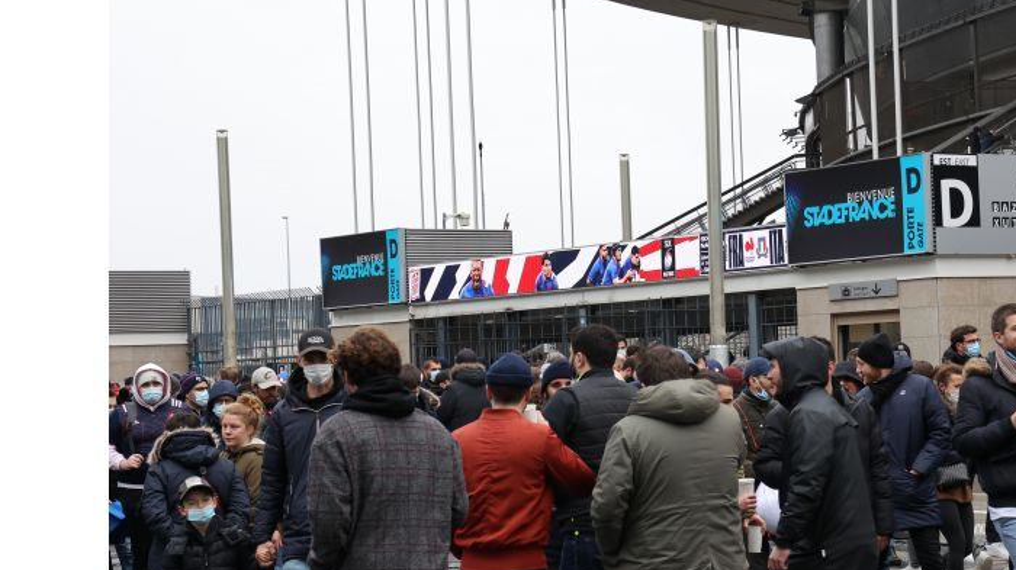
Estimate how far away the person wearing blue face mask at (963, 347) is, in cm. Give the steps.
Endpoints: (961, 324), (961, 366)
Real span ≈ 32.4 cm
Apparent span = 366 - 324 = 42 px
Focal length ≈ 1600 px
Distance from the camera = focal length × real span / apparent span = 1600 × 32.4 / 42 = 1234.3 cm
